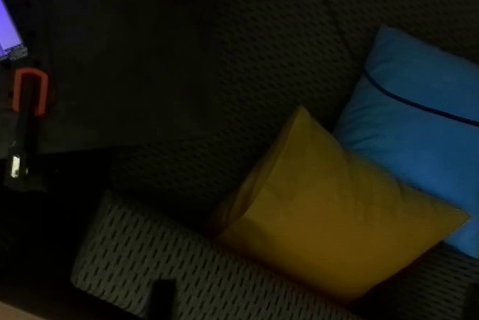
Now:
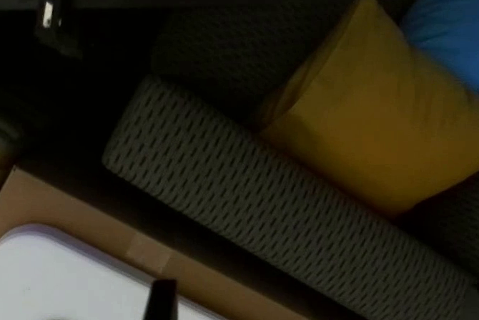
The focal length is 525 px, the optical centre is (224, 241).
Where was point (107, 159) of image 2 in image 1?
[76, 278]
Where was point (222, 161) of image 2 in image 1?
[185, 269]
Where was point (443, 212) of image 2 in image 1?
[397, 292]
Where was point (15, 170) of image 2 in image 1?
out of view
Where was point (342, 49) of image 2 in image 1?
[284, 159]
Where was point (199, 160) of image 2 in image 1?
[163, 270]
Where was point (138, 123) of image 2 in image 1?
[103, 242]
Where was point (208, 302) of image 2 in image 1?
out of view
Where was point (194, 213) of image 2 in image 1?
out of view
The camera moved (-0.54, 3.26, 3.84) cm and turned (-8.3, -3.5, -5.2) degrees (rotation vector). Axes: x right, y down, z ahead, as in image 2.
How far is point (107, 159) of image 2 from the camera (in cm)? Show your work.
Match in image 1: (76, 278)
Lens distortion: small
With the camera's turn undone = (76, 278) rotated by (8.3, 3.5, 5.2) degrees = (111, 190)
Shift in y = 190 − 159 = 31 px
Pixels from centre = 190 − 241 = -51 px
Depth = (focal length × move down − pixels from centre × move ahead) ÷ shift = (525 × 3.26 − (-51) × 3.84) ÷ 31 = (1711.5 − (-195.84)) ÷ 31 = 1907.34 ÷ 31 = 61.5 cm
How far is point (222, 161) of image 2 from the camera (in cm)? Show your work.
Match in image 1: (185, 269)
Lens distortion: small
With the camera's turn undone = (185, 269) rotated by (8.3, 3.5, 5.2) degrees = (218, 191)
Shift in y = 191 − 161 = 30 px
Pixels from centre = 191 − 241 = -50 px
Depth = (focal length × move down − pixels from centre × move ahead) ÷ shift = (525 × 3.26 − (-50) × 3.84) ÷ 30 = (1711.5 − (-192)) ÷ 30 = 1903.5 ÷ 30 = 63.5 cm
